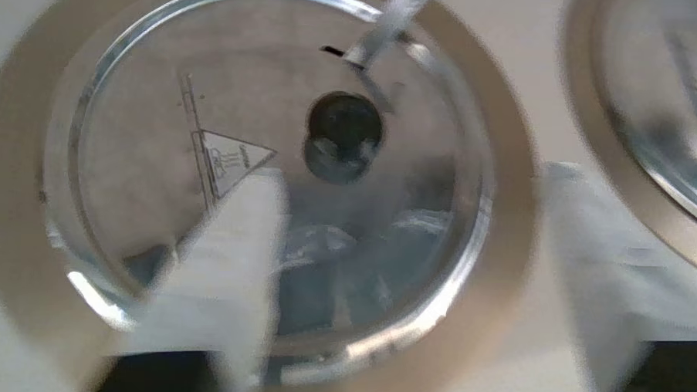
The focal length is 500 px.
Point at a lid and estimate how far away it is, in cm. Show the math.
Location: (224, 93)
Edge pixels: (65, 74), (473, 256)
Size in pixels = √((473 − 65)² + (256 − 74)²) = 447 px
Actual size ≈ 25.0 cm
Distance = focal length × actual size ÷ size in pixels = 500 × 25.0 ÷ 447 = 28.0 cm
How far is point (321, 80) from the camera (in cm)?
31.8
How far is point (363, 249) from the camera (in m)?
0.292
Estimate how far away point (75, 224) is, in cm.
24.2
